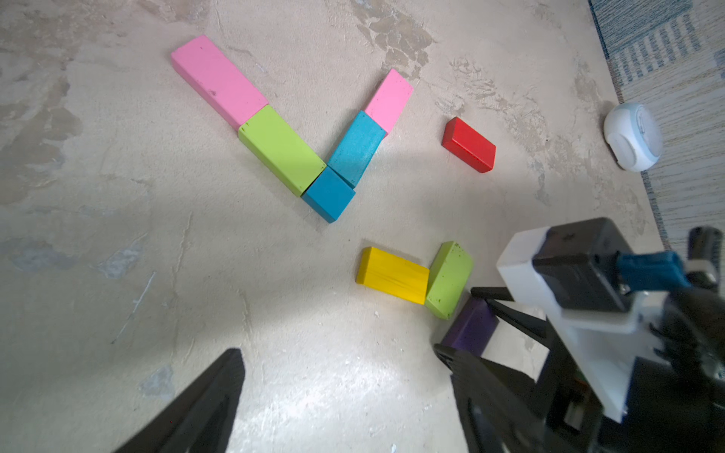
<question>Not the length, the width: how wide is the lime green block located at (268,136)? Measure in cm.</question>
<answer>Maybe 3.1 cm.</answer>
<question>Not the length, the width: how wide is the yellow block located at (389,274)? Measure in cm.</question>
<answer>Maybe 2.8 cm.</answer>
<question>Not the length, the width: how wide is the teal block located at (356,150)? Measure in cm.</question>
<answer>Maybe 2.8 cm.</answer>
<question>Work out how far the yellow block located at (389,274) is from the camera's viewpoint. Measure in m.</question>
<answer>Around 0.201 m.</answer>
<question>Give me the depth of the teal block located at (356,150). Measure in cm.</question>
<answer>21.0 cm from the camera.</answer>
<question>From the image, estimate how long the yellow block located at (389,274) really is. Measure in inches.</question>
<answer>2.4 in end to end.</answer>
